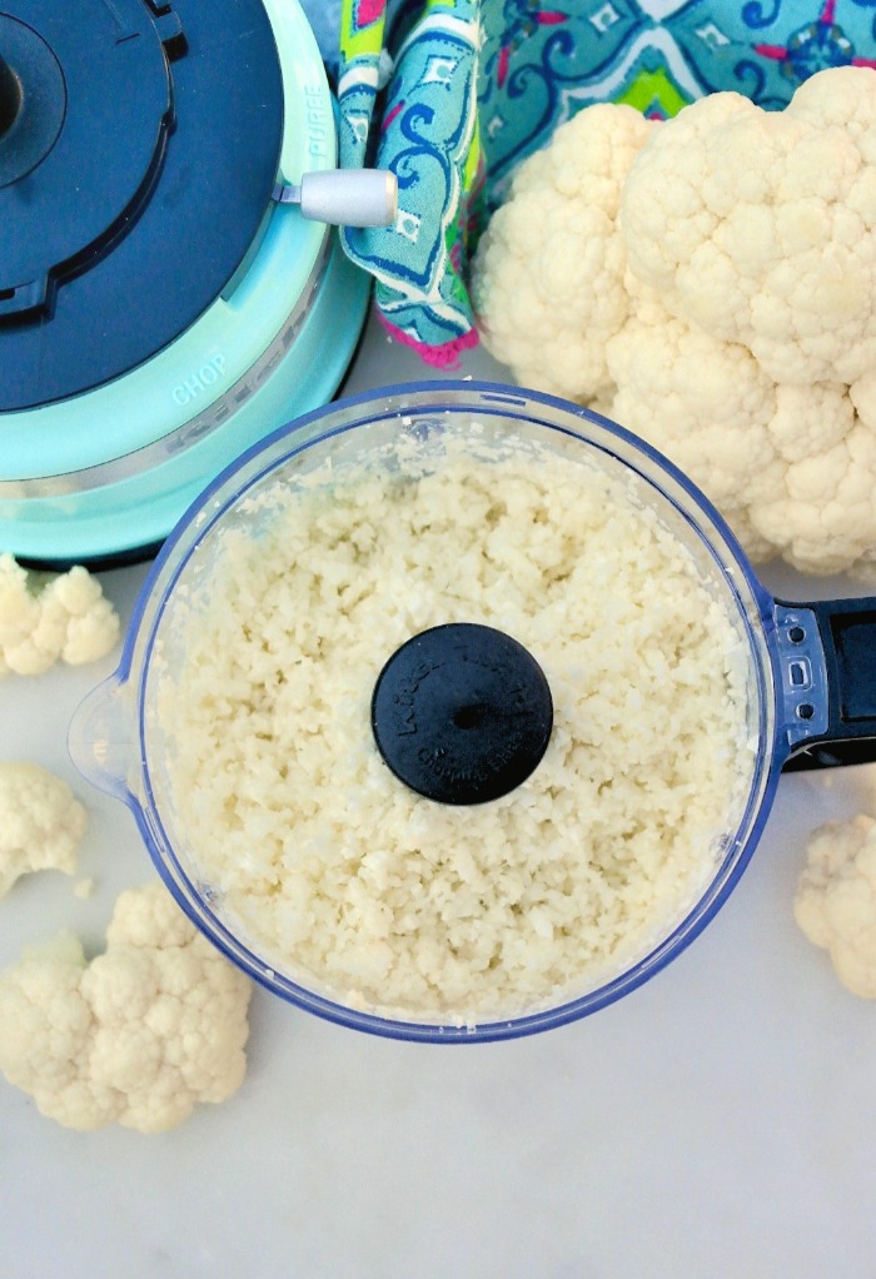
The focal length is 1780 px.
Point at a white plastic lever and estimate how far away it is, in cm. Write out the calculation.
Pixel: (344, 195)
Opposite edges: (274, 193), (398, 198)
Size in pixels = √((398 - 274)² + (198 - 193)²) = 124 px
Real size ≈ 2.4 cm
Distance = focal length · real size / size in pixels = 1780 · 2.4 / 124 = 34.5 cm
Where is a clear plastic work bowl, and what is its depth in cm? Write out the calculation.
Pixel: (356, 439)
Opposite edges: (69, 741), (760, 587)
Size in pixels = √((760 - 69)² + (741 - 587)²) = 708 px
Real size ≈ 15.2 cm
Distance = focal length · real size / size in pixels = 1780 · 15.2 / 708 = 38.2 cm
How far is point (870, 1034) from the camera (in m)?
0.420
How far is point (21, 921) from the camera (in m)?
0.420
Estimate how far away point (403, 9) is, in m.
0.394
